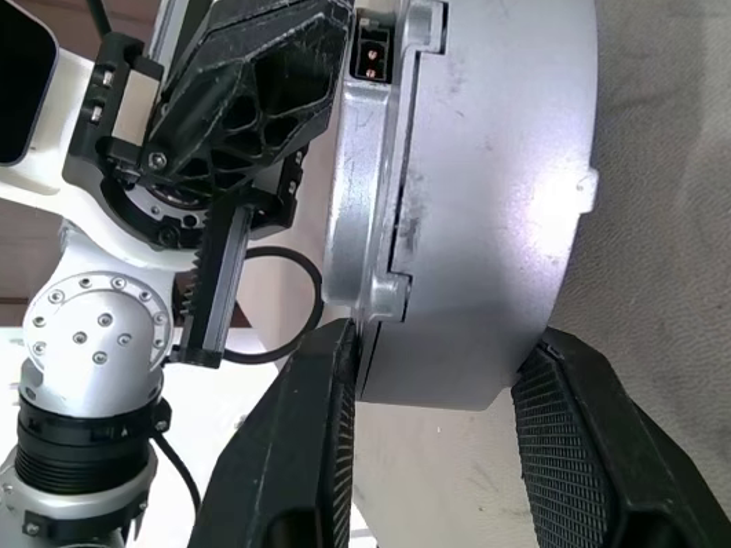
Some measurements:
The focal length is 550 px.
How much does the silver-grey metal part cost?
Can't tell from the photo.
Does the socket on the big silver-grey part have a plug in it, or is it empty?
The socket is empty, with nothing plugged into it.
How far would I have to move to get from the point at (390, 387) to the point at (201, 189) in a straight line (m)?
0.075 m
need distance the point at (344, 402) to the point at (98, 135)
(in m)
0.096 m
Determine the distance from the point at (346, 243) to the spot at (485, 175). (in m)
0.022 m
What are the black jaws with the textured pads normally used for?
They are used for gripping and holding objects.
